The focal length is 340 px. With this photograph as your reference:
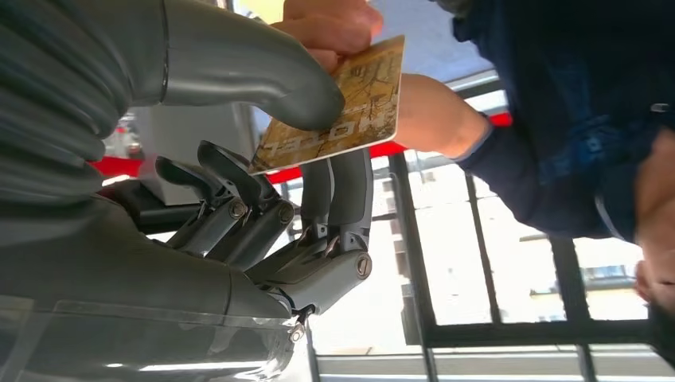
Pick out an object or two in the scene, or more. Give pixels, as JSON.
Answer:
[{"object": "card", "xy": [368, 99]}]

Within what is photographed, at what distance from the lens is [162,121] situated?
68.7 cm
